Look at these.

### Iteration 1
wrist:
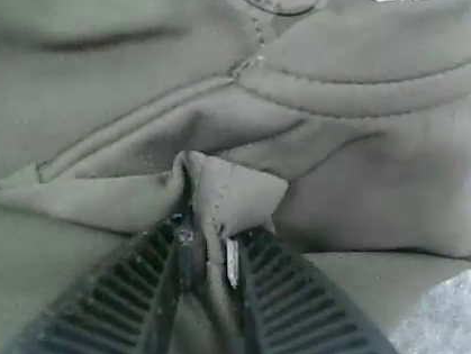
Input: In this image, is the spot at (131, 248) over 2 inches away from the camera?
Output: Yep

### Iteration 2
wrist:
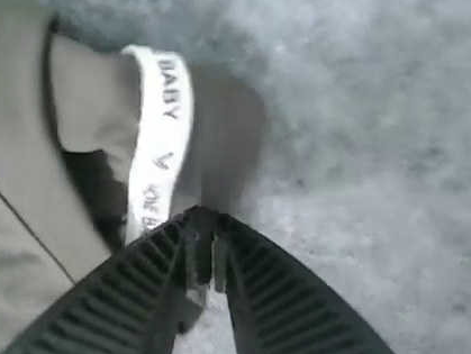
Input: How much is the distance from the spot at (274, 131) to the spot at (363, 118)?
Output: Measured point to point, the spot at (274, 131) and the spot at (363, 118) are 0.9 inches apart.
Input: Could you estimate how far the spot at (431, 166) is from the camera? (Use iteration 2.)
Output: The spot at (431, 166) has a depth from the camera of 5.0 inches.
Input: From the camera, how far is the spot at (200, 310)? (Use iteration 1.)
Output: The camera depth at the spot at (200, 310) is 5.3 inches.
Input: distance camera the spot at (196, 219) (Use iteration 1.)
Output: Measured from the camera, the spot at (196, 219) is 5.3 inches away.
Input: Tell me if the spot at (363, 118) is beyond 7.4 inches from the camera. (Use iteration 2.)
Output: Nope
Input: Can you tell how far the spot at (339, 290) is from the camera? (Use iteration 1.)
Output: Relative to the camera, the spot at (339, 290) sits at a depth of 4.5 inches.
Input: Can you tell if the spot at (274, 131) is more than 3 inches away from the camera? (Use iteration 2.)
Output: Yep
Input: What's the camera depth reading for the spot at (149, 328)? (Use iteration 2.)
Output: From the lens, the spot at (149, 328) is about 3.7 inches away.
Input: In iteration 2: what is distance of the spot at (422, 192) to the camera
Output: The camera depth at the spot at (422, 192) is 5.2 inches.
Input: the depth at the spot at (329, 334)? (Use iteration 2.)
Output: The image puts the spot at (329, 334) at a depth of 3.6 inches.
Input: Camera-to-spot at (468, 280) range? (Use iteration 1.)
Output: The spot at (468, 280) lies at roughly 5.6 inches from the camera.
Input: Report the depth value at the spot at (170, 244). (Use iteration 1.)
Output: The range from the camera to the spot at (170, 244) is 5.2 inches.
